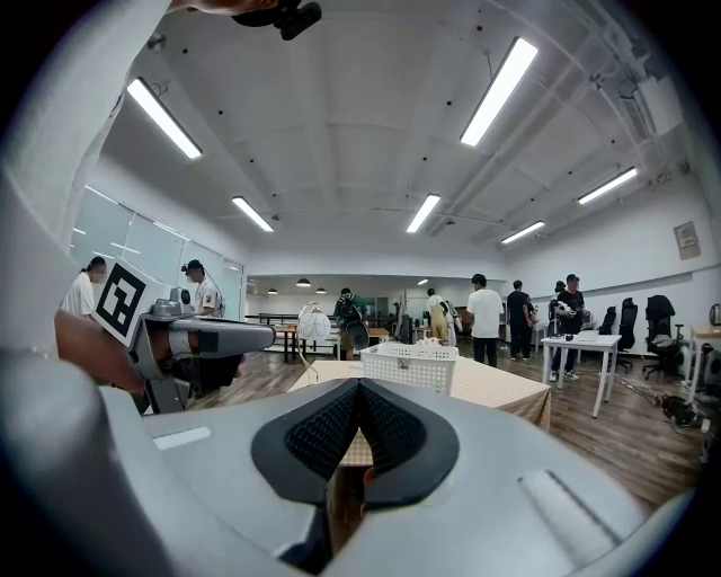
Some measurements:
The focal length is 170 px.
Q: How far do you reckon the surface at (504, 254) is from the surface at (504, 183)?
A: 10 ft.
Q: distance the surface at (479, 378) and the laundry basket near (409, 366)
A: 2 ft.
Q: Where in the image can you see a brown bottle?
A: I'd need a view that shows the brown bottle, and this one doesn't.
